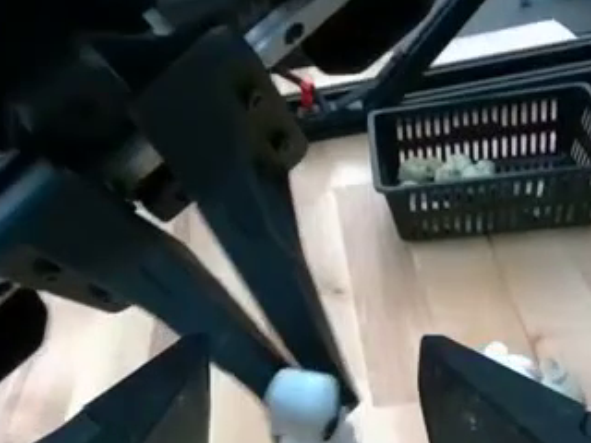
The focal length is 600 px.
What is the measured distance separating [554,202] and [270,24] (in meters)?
0.286

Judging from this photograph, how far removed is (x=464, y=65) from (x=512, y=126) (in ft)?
0.471

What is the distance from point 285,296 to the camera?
0.122m

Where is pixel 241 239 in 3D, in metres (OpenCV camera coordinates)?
(-0.012, 0.004, 0.125)

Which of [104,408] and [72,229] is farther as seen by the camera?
[72,229]

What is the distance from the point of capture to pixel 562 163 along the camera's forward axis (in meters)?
0.449

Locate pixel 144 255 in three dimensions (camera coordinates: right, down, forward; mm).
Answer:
(-33, 7, 127)

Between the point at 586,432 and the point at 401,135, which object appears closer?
the point at 586,432

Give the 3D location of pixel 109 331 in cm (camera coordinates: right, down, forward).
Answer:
(-12.3, 7.3, 38.7)

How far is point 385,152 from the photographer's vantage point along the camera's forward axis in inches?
17.78

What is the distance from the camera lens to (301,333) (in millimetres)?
120

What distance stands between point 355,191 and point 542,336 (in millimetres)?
191

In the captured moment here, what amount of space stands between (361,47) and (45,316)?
0.126 metres

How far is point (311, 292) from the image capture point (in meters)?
0.127

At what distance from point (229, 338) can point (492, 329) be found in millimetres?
250

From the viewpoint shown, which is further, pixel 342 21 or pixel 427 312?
pixel 427 312

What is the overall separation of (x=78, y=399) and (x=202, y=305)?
0.259 m

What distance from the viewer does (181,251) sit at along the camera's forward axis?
0.440ft

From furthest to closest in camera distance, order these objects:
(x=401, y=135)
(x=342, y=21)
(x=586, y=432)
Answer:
(x=401, y=135) → (x=342, y=21) → (x=586, y=432)

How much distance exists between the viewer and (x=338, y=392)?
106 mm

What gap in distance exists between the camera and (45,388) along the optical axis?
0.353 metres

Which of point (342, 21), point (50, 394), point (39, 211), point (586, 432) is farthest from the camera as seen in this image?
point (50, 394)

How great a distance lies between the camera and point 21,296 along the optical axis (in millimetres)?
172
